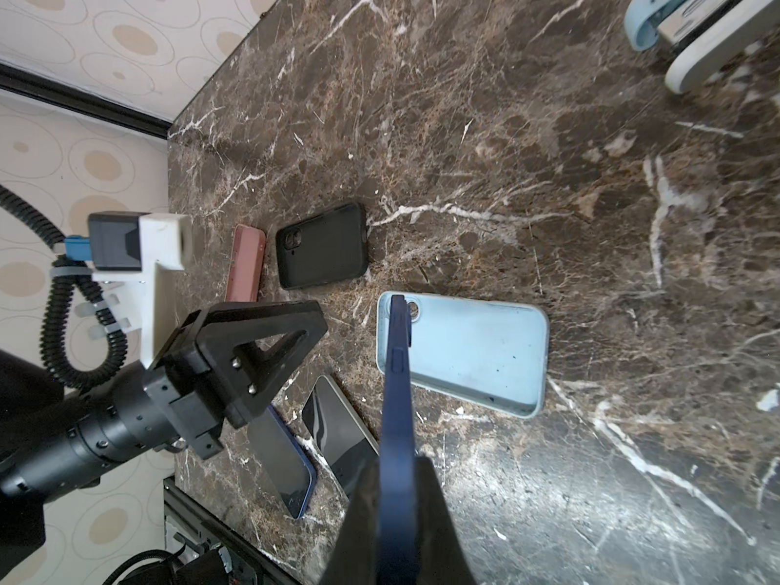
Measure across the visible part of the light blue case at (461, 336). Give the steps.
True span ≈ 7.5 cm
Edge pixels: (455, 396), (466, 298)
Apparent span = √((466 − 455)² + (396 − 298)²) = 99 px
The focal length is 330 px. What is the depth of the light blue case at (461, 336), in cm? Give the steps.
Depth = focal length × true span / apparent span = 330 × 7.5 / 99 = 25.0 cm
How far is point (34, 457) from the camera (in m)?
0.190
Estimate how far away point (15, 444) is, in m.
0.175
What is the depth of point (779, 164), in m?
0.159
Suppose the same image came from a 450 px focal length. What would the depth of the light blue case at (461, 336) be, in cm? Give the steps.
Depth = focal length × true span / apparent span = 450 × 7.5 / 99 = 34.1 cm
